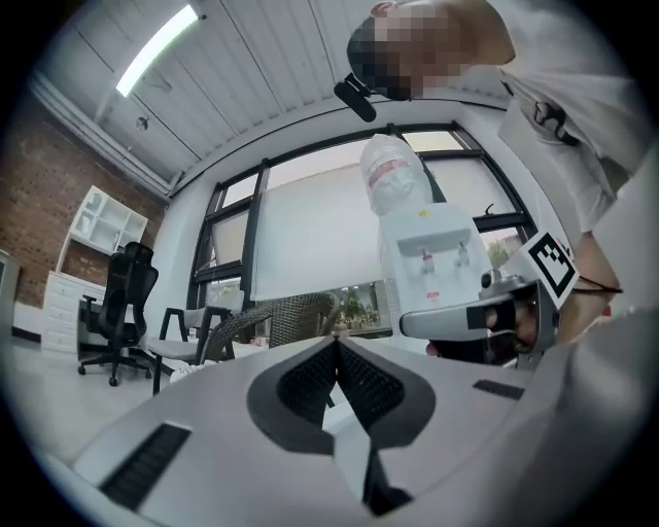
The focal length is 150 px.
[request] Measured from the camera, is the surface at (389, 164) farther than the surface at (360, 219)?
[reply] No
[request] From the camera, how far is the surface at (322, 161)?
[reply] Roughly 5.3 feet
[request] What's the z-distance of the surface at (245, 246) from the camera?
[reply] Roughly 4.4 feet
[request] In this photo, does the surface at (354, 232) lie less than 2 feet from the point the shot was taken from?
[reply] No
[request] What is the distance between the camera and the surface at (255, 338)?
[reply] Roughly 3.9 feet
[request] Find the depth of the surface at (333, 230).
[reply] Roughly 4.2 feet
